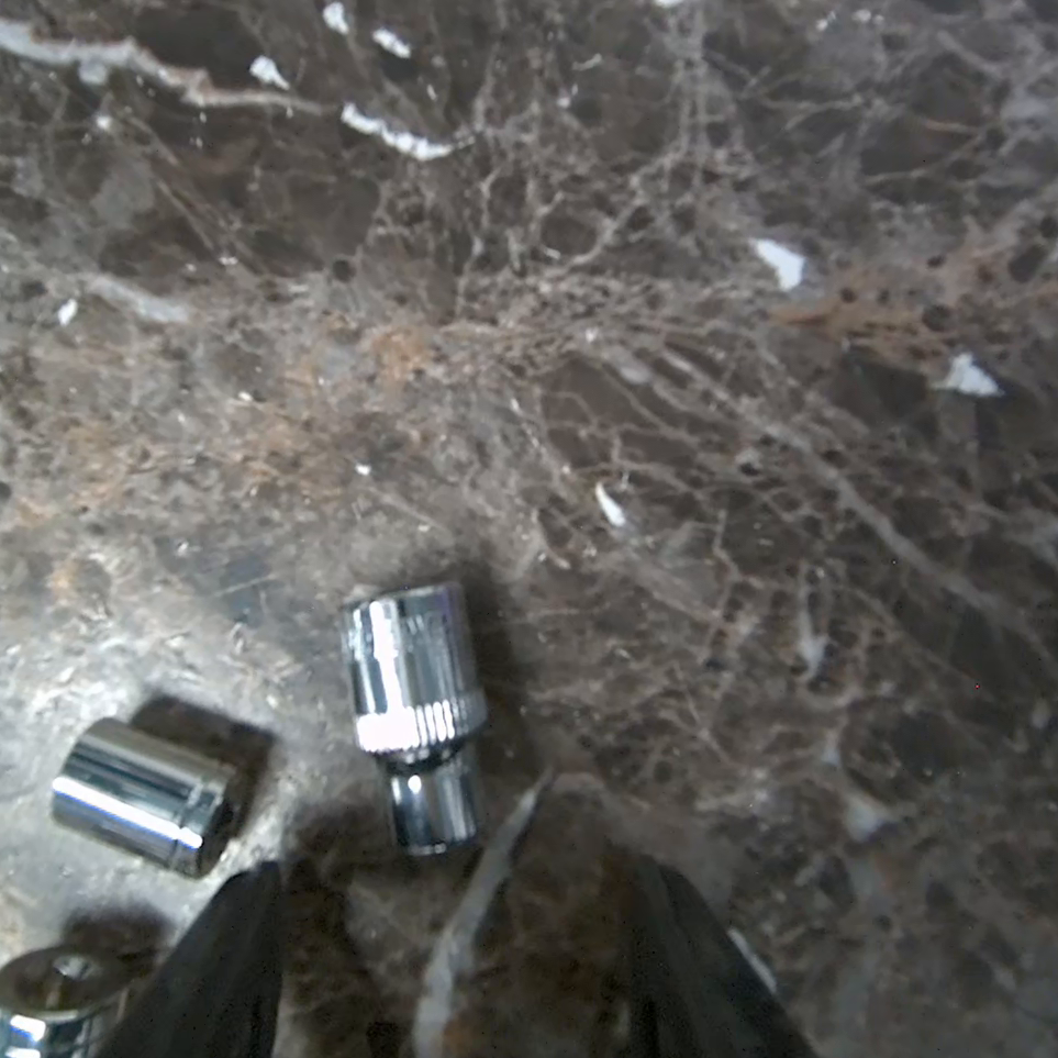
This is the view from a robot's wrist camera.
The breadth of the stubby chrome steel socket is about 1.7 centimetres.
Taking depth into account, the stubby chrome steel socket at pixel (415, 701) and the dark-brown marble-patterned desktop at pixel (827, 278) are 7.8 centimetres apart.
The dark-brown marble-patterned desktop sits 10.4 centimetres from the camera.
